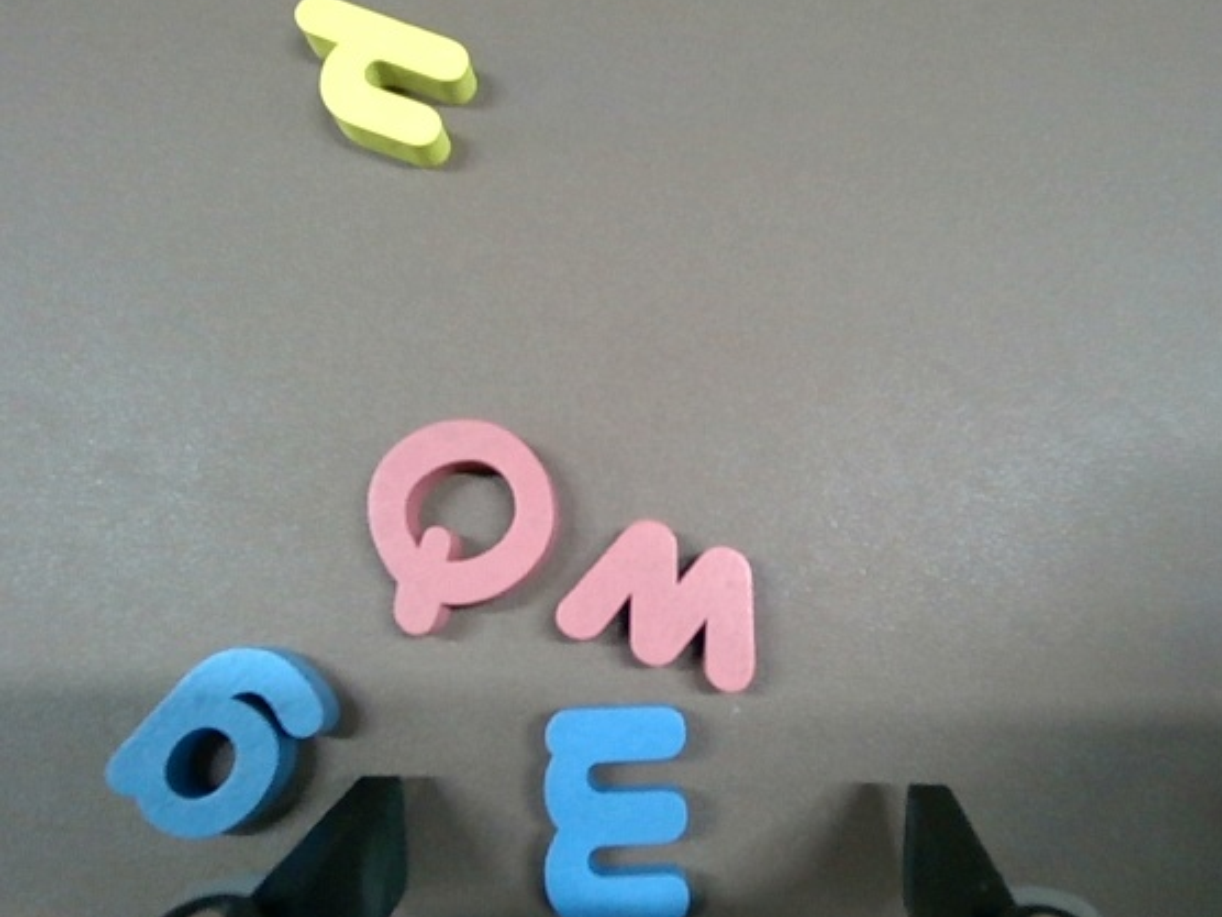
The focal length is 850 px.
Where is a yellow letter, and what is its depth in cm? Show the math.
Pixel: (379, 53)
Edges: (353, 140), (396, 20)
Apparent size = sqrt((396 - 353)^2 + (140 - 20)^2) = 127 px
Actual size ≈ 2.4 cm
Distance from the camera = focal length * actual size / apparent size = 850 * 2.4 / 127 = 16.1 cm
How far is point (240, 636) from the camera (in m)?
0.15
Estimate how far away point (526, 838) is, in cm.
14.8
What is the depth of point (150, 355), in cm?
15.5
